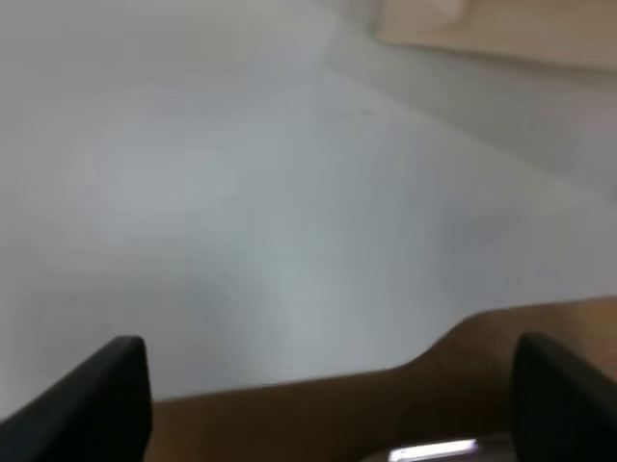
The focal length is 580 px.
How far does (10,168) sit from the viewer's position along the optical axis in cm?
33.7

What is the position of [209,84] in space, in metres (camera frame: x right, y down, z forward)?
(-0.062, -0.089, 0.347)

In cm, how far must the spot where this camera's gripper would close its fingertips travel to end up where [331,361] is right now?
20.1

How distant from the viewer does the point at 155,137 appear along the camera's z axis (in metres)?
0.342

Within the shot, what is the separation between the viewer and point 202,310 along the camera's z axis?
32.5cm

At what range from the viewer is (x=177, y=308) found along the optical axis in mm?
325

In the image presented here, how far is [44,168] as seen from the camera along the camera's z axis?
33.8 cm

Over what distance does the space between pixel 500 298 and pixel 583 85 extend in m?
0.139

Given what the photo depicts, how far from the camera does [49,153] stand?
33.9 centimetres

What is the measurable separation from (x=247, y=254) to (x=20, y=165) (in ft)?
0.459

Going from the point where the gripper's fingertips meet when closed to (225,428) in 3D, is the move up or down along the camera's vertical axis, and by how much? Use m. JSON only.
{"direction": "down", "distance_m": 0.073}

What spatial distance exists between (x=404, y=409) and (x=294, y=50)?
216mm

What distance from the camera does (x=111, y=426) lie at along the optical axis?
4.08 inches

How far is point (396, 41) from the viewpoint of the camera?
0.342 metres

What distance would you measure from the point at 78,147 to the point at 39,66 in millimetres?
56

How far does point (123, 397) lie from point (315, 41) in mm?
286

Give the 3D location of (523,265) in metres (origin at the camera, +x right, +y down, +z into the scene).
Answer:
(0.119, 0.017, 0.332)

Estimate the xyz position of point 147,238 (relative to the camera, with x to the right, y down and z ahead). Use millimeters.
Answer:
(-94, 2, 332)

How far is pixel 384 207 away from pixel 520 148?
0.088 metres

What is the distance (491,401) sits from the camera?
0.318m

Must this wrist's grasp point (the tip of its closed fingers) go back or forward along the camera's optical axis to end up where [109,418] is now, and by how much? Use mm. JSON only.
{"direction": "back", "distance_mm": 21}

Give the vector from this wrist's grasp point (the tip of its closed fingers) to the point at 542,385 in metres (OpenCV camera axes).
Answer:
(0.038, -0.002, -0.016)
